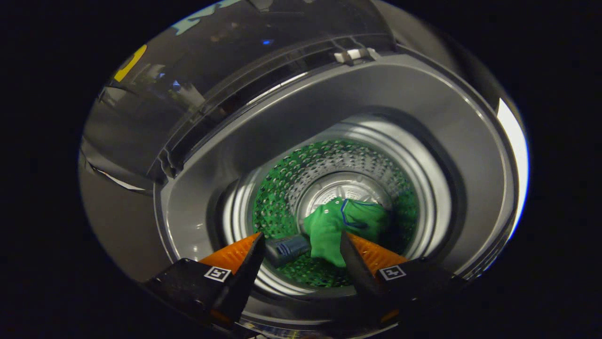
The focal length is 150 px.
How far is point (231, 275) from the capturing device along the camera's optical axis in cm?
6.5

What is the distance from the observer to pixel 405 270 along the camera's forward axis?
59mm

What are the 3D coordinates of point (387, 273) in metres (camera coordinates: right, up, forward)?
(0.047, -0.063, 0.061)

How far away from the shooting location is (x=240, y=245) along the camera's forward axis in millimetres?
114

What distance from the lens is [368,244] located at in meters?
0.113

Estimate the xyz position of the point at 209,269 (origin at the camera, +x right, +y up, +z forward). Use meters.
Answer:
(-0.059, -0.065, 0.063)

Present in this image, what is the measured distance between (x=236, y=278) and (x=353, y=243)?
0.100 metres

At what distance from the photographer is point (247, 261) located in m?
0.090

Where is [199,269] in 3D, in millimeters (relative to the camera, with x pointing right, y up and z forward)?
(-65, -65, 59)

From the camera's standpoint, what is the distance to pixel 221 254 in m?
0.092

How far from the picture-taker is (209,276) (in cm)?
5.5

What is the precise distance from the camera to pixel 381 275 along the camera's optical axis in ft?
0.198

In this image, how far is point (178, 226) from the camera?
14.4 centimetres
